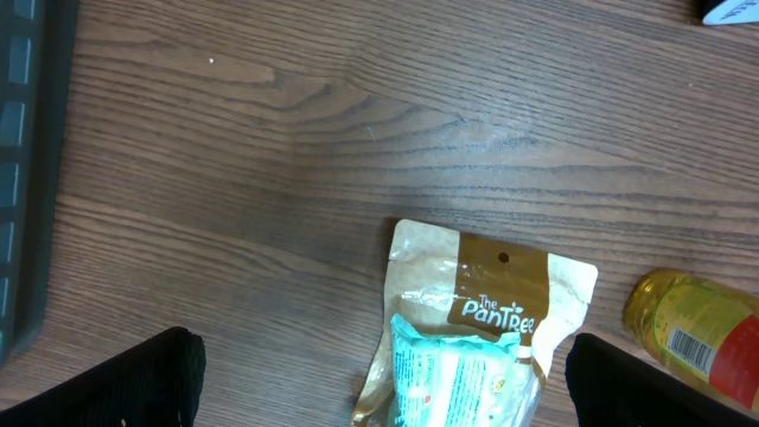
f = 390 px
### Sweeping your eyes across the image from right to left, which do you reach first, the packet at [472, 285] or the bottle at [689, 318]?
(A) the packet (B) the bottle
(B)

### To approach the packet at [472, 285] from its side facing toward the gripper, should you come in from the right or left, in the camera's view?
(A) right (B) left
(B)

